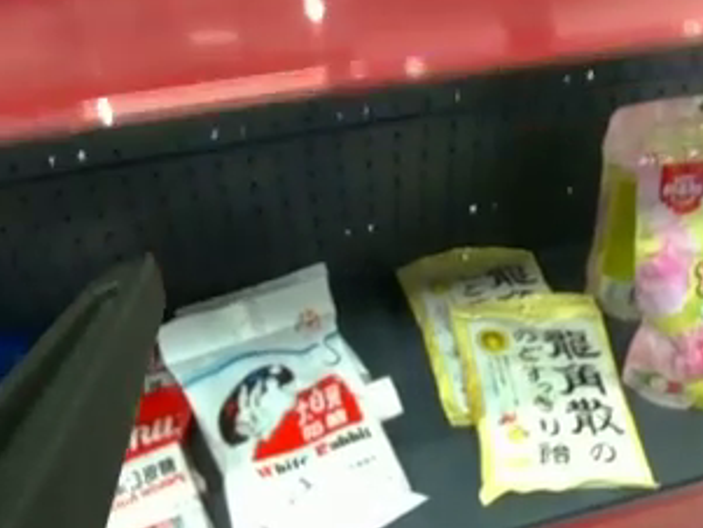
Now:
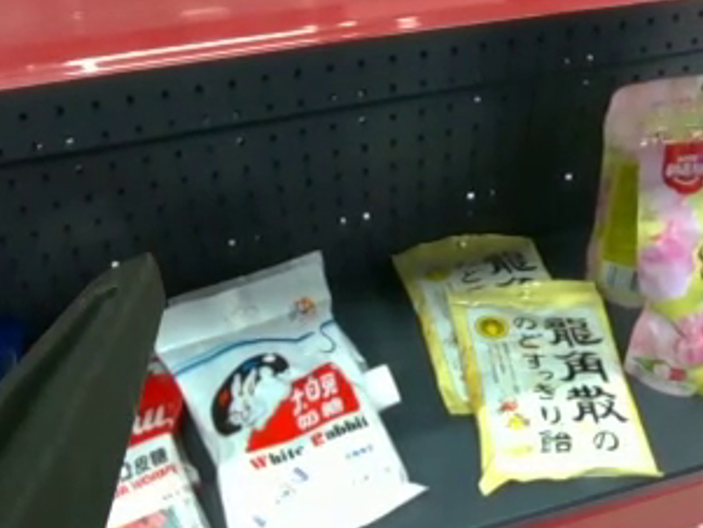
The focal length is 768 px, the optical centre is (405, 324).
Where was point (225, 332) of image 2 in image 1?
[232, 344]
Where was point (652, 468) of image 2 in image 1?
[649, 479]
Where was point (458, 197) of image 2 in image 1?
[461, 210]
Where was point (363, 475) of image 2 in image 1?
[366, 484]
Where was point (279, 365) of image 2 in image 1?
[284, 377]
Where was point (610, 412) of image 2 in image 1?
[608, 424]
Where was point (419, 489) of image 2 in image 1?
[420, 499]
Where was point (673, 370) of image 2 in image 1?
[670, 383]
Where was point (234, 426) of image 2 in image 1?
[241, 436]
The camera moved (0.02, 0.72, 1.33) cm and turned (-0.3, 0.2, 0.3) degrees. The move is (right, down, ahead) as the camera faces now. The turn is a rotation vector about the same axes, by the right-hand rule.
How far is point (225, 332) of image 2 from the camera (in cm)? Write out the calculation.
Same point in image 1: (232, 344)
Lens distortion: small
Corrected for the turn = (232, 344) rotated by (0.3, -0.2, -0.3) degrees = (229, 341)
Shift in y = 341 − 332 = 9 px, too small to triangulate
Depth by eye ≈ 58.1 cm
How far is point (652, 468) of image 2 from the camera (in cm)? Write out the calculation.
Same point in image 1: (649, 479)
Lens distortion: small
Corrected for the turn = (649, 479) rotated by (0.3, -0.2, -0.3) degrees = (647, 473)
Shift in x = 647 − 652 = -5 px, too small to triangulate
Depth by eye ≈ 55.4 cm
